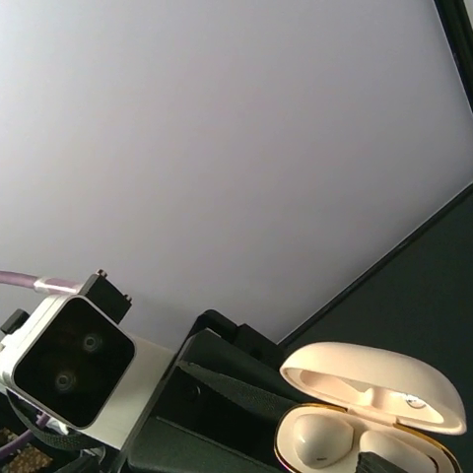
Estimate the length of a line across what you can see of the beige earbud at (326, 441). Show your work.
Actual size ≈ 1.7 cm
Edges: (294, 441), (352, 441)
Apparent size = 352 - 294 = 58 px
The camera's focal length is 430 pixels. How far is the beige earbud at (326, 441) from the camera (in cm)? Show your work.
Depth = focal length · actual size / apparent size = 430 · 1.7 / 58 = 12.6 cm
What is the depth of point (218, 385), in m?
0.179
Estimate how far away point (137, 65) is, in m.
0.612
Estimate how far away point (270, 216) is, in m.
0.749
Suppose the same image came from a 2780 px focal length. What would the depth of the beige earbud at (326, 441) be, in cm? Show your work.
Depth = focal length · actual size / apparent size = 2780 · 1.7 / 58 = 81.5 cm
